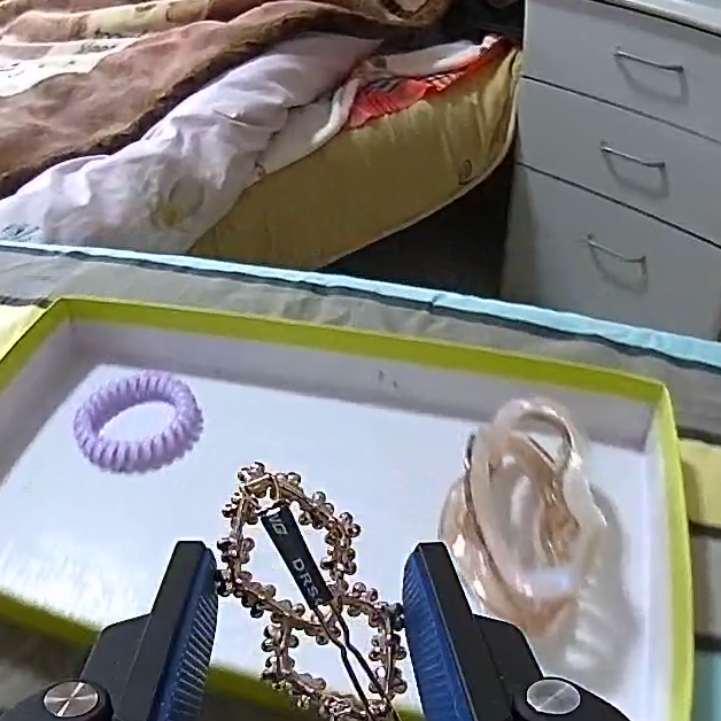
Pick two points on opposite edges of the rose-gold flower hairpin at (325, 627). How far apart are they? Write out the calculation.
Actual span ≈ 2.3 cm
Opposite edges: (267, 654), (384, 601)
Apparent span = √((384 − 267)² + (654 − 601)²) = 128 px
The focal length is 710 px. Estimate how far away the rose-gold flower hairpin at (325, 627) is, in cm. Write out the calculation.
Distance from the camera = focal length × actual span / apparent span = 710 × 2.3 / 128 = 12.8 cm
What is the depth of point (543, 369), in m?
0.273
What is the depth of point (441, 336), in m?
0.337
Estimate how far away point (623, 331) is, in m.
0.334
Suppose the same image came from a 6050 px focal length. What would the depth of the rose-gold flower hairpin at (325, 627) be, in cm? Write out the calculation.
Distance from the camera = focal length × actual span / apparent span = 6050 × 2.3 / 128 = 108.7 cm
